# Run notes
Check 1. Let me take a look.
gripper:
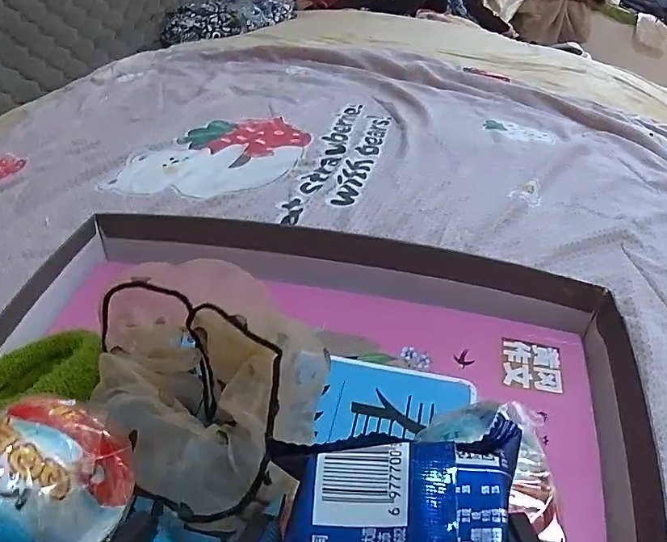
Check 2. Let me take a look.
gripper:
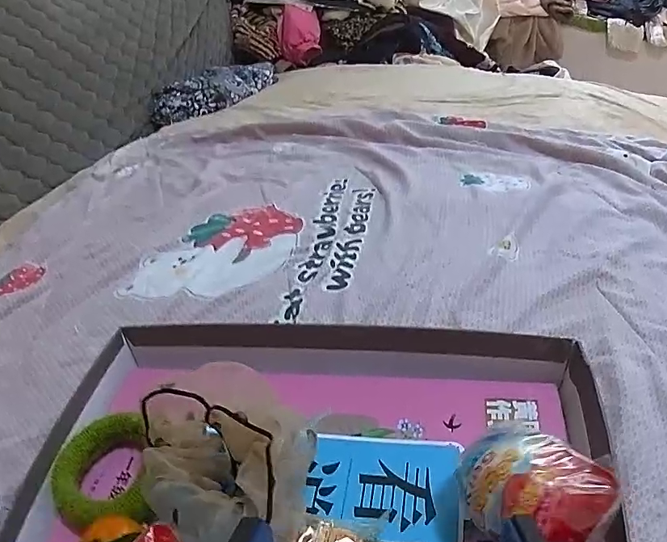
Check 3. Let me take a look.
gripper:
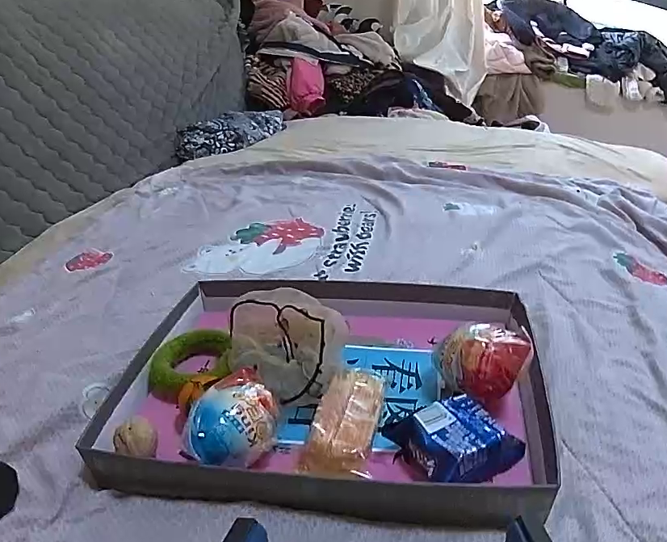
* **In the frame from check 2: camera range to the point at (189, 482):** 20.2cm.
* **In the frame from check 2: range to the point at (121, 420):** 26.5cm.
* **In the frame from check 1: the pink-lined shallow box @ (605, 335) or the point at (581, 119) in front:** The pink-lined shallow box @ (605, 335).
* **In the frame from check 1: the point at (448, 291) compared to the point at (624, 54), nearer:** The point at (448, 291).
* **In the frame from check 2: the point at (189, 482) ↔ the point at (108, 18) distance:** 116.9cm.
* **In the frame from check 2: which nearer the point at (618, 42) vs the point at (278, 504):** The point at (278, 504).
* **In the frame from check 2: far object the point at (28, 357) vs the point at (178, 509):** The point at (28, 357).
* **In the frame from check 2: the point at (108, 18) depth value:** 99.0cm.
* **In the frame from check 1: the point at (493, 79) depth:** 62.1cm.
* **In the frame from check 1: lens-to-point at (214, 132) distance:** 44.2cm.
